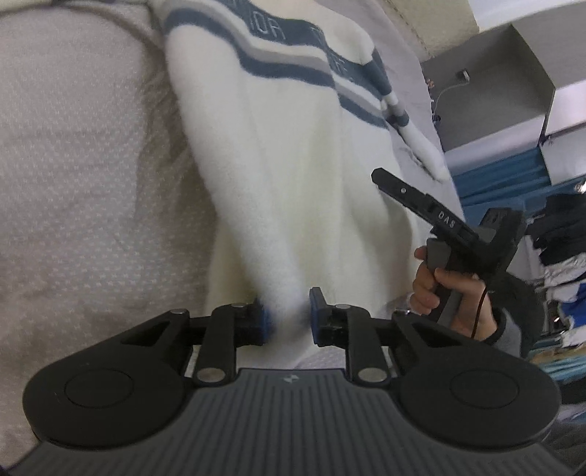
depth from camera for the spot at pixel (444,97)
In inches, please. Roughly is fine. Format: JSON
Answer:
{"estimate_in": 56}
Check if the spot at pixel (311,130) is closer to camera than the spot at pixel (84,339). Format: JSON
Answer:
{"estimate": false}
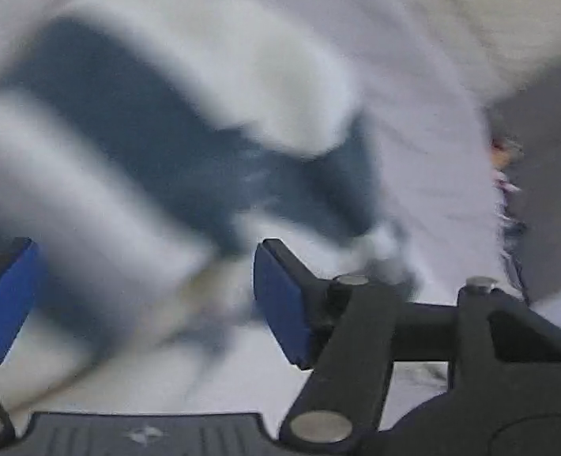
depth from camera for the spot at pixel (362,182)
In inches, please. Roughly is fine. Format: JSON
Answer:
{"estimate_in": 21}
Check if the spot at pixel (356,209) is closer to camera than the spot at pixel (511,259). Format: JSON
Answer:
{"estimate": true}
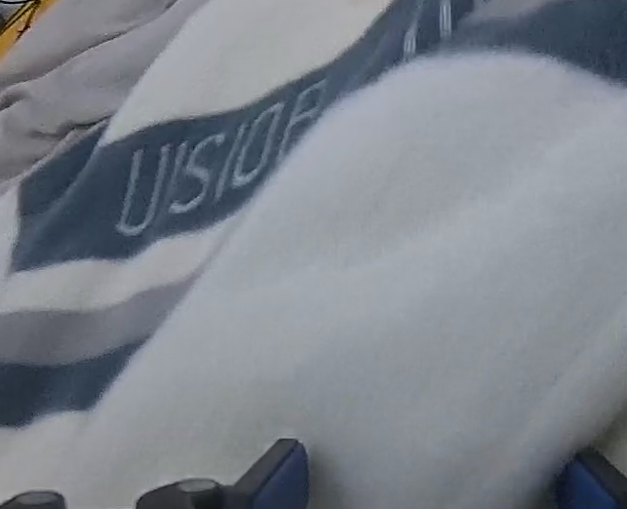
depth from camera for the spot at pixel (494,202)
In inches, please. Roughly is fine. Format: JSON
Answer:
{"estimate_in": 7}
Check if the spot at pixel (160,230) is closer to camera than the spot at pixel (456,96). Format: JSON
Answer:
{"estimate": false}
